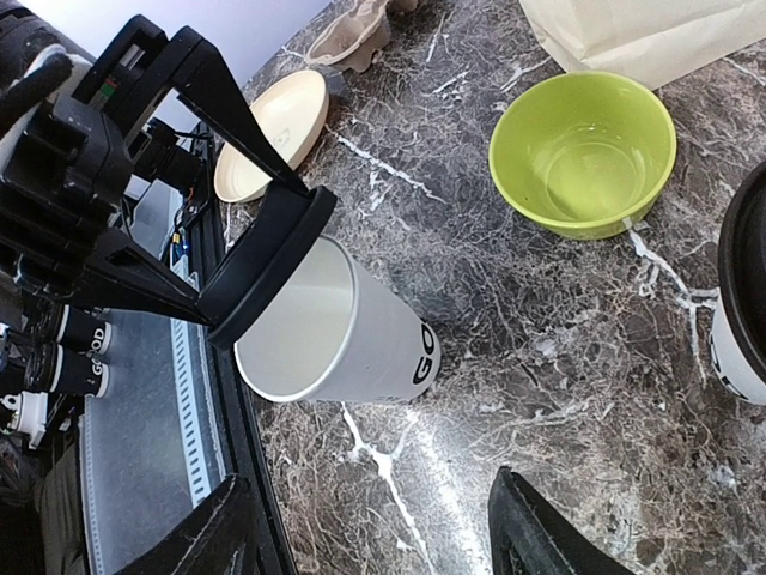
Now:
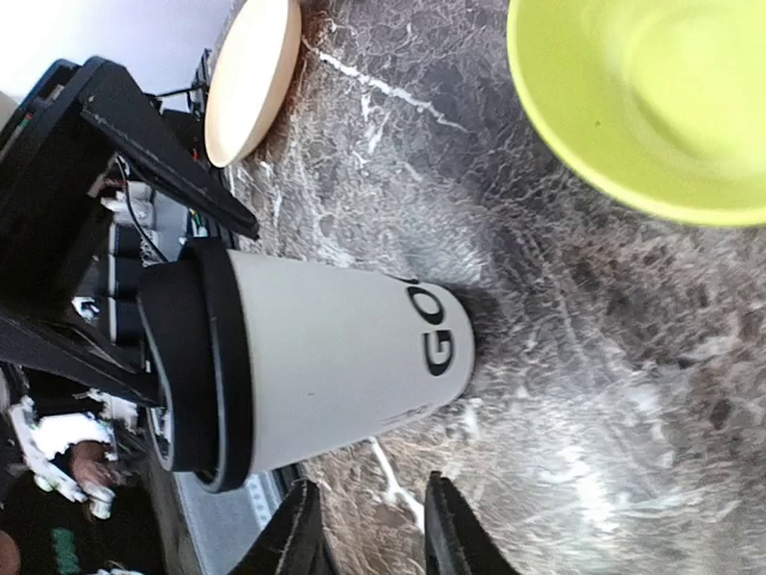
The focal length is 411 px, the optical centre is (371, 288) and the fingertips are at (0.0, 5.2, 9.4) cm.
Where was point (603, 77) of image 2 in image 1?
[533, 177]
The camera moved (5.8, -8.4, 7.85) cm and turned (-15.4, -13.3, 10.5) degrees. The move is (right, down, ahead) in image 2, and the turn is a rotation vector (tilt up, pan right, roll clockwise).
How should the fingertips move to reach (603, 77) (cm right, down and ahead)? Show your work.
In image 1: (533, 177)
Lens distortion: too large to triangulate
Estimated depth ≈ 11.2 cm
Right of the camera ≈ 7.9 cm
Down from the camera ≈ -7.2 cm
Offset = (right, down, depth) - fingertips = (7.9, -7.2, 11.2) - (0.0, 5.2, 9.4) = (7.9, -12.4, 1.8) cm
Between the fingers? no
